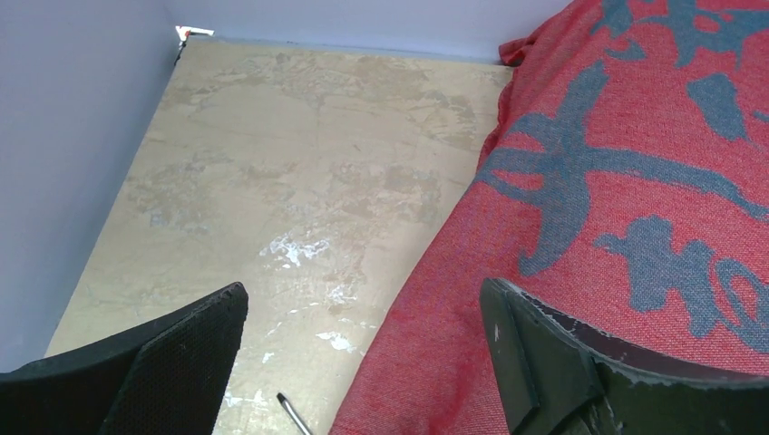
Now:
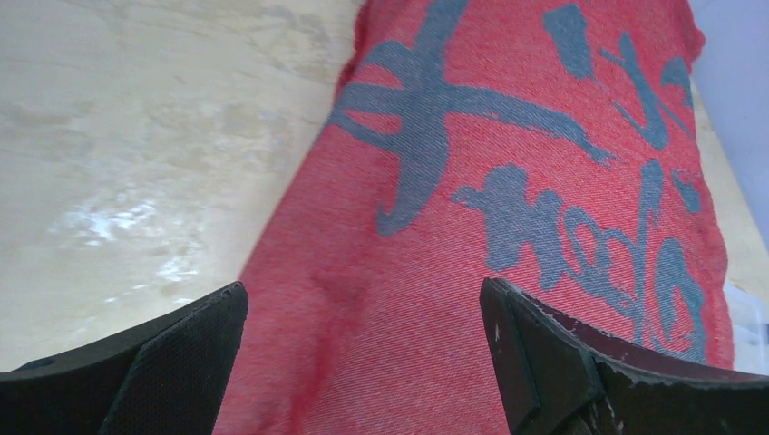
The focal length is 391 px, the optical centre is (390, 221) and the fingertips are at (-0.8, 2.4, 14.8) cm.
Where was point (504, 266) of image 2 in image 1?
[649, 308]
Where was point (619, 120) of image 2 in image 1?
out of view
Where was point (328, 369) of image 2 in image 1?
[464, 395]
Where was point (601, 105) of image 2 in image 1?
[758, 164]
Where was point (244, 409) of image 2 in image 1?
[389, 419]
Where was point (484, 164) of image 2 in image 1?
[626, 215]
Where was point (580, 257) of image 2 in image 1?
[738, 309]
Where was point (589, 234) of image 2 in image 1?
[748, 286]
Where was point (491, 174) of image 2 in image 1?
[633, 224]
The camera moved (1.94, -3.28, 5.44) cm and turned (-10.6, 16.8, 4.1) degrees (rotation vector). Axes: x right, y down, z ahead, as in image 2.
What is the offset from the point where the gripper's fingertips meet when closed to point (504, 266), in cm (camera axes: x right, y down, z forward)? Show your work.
Match in image 1: (649, 308)
Lens distortion: small
With the camera's turn undone = (649, 308) rotated by (10.6, -16.8, -4.1) degrees = (507, 215)
Disparity in y = 215 - 266 = -51 px
Pixels from centre = 215 - 221 = -6 px
Depth = (focal length * move down - pixels from centre * move ahead) / disparity = (391 * (-3.28) - (-6) * 5.44) / (-51) = (-1282.48 - (-32.64)) / (-51) = -1249.84 / (-51) = 24.5 cm
Right of the camera = (x - centre x) * depth / focal length = (504 - 390) * 24.5 / 391 = 7.1 cm
Down from the camera = (y - centre y) * depth / focal length = (266 - 221) * 24.5 / 391 = 2.8 cm
Offset = (right, down, depth) - fingertips = (7.1, 2.8, 24.5) - (-0.8, 2.4, 14.8) = (7.9, 0.4, 9.7) cm
If I closed now, would that point be between the fingertips? no
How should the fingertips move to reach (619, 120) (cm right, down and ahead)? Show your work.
Match in image 1: out of view, so can't triangulate
Estimated depth ~ 30.5 cm
Right of the camera ~ 18.1 cm
Down from the camera ~ -7.9 cm
Offset = (right, down, depth) - fingertips = (18.1, -7.9, 30.5) - (-0.8, 2.4, 14.8) = (18.9, -10.3, 15.7) cm
If I closed now, would that point be between the fingertips? no
